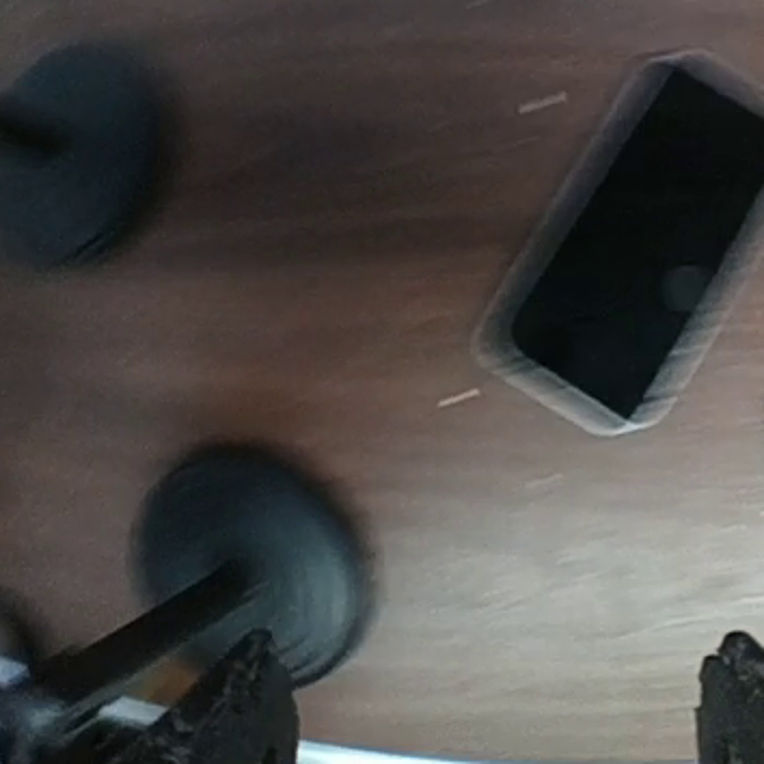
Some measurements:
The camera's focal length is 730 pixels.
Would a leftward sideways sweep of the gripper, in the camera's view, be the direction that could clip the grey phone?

No.

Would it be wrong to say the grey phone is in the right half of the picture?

No.

